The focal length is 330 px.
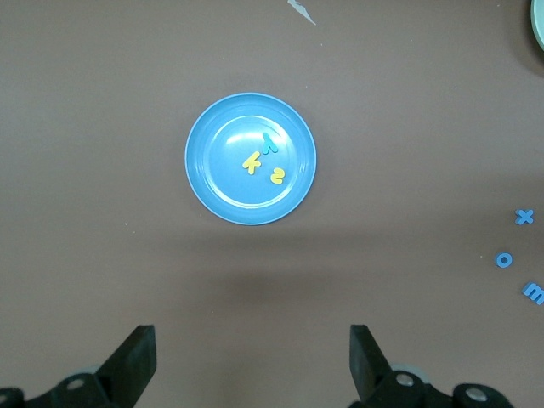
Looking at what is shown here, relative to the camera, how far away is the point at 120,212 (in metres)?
0.53

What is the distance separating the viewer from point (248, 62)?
50.2 centimetres

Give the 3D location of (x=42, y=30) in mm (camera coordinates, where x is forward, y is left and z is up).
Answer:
(495, 351, 269)

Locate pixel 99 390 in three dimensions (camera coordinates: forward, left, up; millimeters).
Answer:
(101, 54, -56)

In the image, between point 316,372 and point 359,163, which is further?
point 316,372

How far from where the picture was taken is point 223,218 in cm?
51.6

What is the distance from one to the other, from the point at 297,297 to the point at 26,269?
45.3 cm

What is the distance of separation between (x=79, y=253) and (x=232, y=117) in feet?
1.10

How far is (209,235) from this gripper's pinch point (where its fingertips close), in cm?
38.5

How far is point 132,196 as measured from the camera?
1.732 ft

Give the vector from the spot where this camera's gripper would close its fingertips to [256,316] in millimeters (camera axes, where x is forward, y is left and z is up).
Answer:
(390, 21, -121)

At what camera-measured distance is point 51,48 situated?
49.8 centimetres

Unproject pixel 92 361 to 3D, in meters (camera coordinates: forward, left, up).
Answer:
(0.565, 0.316, -0.266)

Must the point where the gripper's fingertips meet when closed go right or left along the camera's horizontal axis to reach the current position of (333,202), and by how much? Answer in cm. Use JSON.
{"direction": "right", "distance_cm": 10.5}

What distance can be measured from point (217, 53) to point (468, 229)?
1.602ft

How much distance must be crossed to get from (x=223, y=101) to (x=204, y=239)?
0.22m

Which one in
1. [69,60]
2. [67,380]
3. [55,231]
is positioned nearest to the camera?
[67,380]

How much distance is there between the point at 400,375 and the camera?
10.7 centimetres

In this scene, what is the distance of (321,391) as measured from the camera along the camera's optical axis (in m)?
0.57

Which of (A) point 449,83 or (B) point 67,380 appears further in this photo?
(A) point 449,83

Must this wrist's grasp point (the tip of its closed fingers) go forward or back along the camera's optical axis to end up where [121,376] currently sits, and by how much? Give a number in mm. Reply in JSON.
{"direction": "back", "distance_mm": 48}

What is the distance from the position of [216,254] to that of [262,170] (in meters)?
0.16

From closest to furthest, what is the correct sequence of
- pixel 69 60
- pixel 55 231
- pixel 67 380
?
pixel 67 380, pixel 69 60, pixel 55 231

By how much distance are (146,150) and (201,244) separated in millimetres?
172

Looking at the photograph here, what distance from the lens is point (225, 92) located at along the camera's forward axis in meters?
0.51

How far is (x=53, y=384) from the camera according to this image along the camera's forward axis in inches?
22.44

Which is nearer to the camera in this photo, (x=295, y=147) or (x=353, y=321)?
(x=295, y=147)
